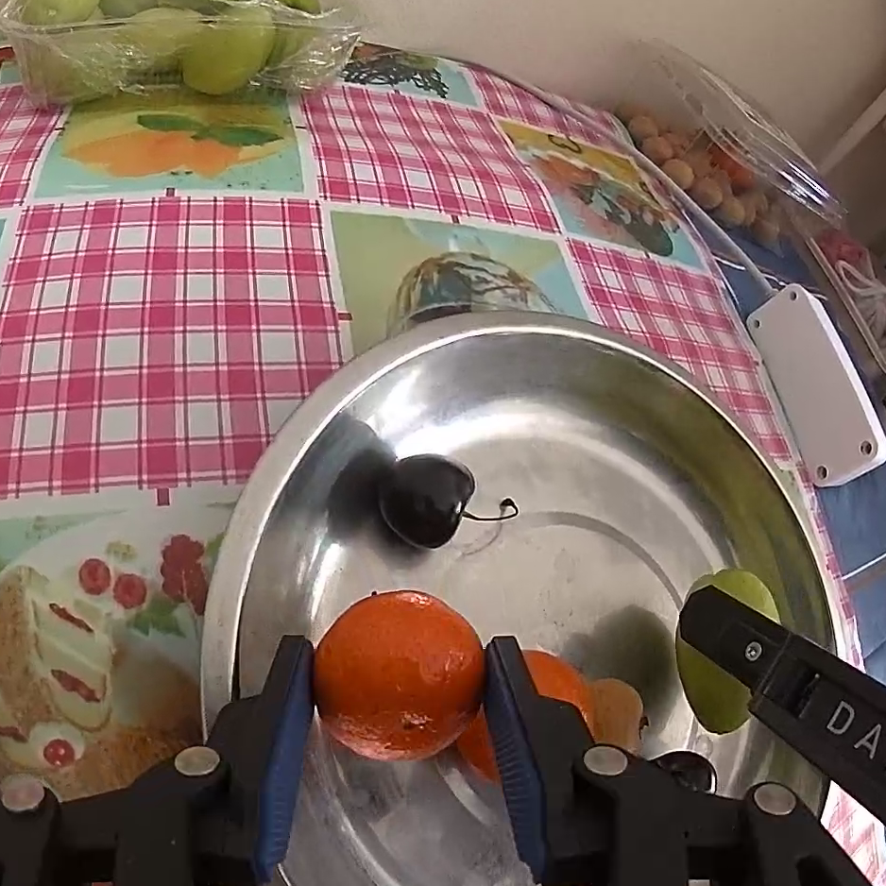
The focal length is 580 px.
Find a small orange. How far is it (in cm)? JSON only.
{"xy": [400, 673], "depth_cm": 10.6}
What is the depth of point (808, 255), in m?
0.419
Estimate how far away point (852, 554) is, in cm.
25.8
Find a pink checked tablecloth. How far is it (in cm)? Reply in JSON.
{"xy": [132, 310], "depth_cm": 17.2}
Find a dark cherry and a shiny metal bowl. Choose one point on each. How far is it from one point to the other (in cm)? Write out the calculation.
Dark cherry: at (425, 503), depth ≈ 16.0 cm
Shiny metal bowl: at (546, 357), depth ≈ 18.7 cm
Difference across the image ≈ 6.6 cm
Depth difference = 18.7 − 16.0 = 2.7 cm
Distance = √(difference across the image² + depth difference²) = √(6.6² + 2.7²) = 7.1 cm
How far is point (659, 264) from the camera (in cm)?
28.2
